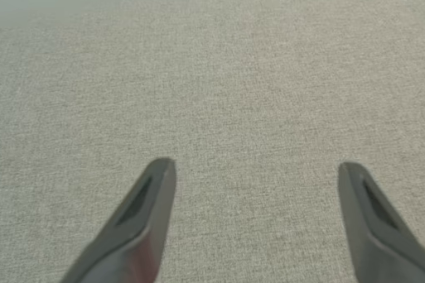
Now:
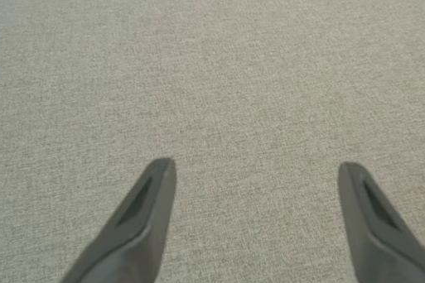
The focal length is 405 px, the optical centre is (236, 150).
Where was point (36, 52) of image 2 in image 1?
[146, 51]
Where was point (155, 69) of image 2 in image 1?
[253, 69]
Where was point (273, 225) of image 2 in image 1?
hidden
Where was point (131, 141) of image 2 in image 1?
[235, 133]
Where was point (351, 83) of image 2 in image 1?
out of view
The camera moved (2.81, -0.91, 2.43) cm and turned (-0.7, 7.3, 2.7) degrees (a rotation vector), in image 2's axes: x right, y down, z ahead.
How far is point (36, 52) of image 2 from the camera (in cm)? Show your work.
Match in image 1: (146, 51)
Lens distortion: small
With the camera's turn undone = (146, 51) rotated by (0.7, -7.3, -2.7) degrees = (85, 48)
Disparity in x = 85 - 36 = 49 px
Pixels from centre = 85 - 236 = -151 px
Depth = (focal length × move right - pixels from centre × move ahead) / disparity = (405 × 2.81 - (-151) × 2.43) / 49 = (1138.05 - (-366.93)) / 49 = 1504.98 / 49 = 30.7 cm
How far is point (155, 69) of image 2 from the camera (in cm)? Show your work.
Match in image 1: (253, 69)
Lens distortion: small
With the camera's turn undone = (253, 69) rotated by (0.7, -7.3, -2.7) degrees = (197, 64)
Disparity in x = 197 - 155 = 42 px
Pixels from centre = 197 - 236 = -39 px
Depth = (focal length × move right - pixels from centre × move ahead) / disparity = (405 × 2.81 - (-39) × 2.43) / 42 = (1138.05 - (-94.77)) / 42 = 1232.82 / 42 = 29.4 cm
